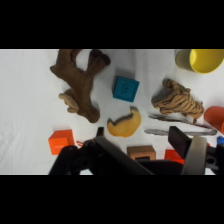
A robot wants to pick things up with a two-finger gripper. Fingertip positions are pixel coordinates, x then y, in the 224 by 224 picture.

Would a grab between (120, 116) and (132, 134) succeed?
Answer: Yes

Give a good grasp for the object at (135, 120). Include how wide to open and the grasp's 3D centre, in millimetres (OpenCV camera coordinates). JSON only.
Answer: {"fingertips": [[118, 114], [134, 135]], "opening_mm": 89, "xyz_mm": [46, 38, 390]}

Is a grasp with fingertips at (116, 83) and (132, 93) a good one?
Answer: No

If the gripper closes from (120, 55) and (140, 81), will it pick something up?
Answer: No

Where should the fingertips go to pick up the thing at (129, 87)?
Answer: [[111, 85], [137, 91]]

